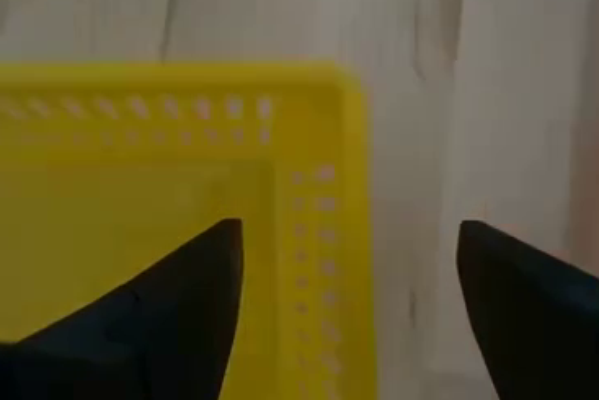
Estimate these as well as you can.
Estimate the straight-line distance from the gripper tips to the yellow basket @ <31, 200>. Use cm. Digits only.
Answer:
10.2
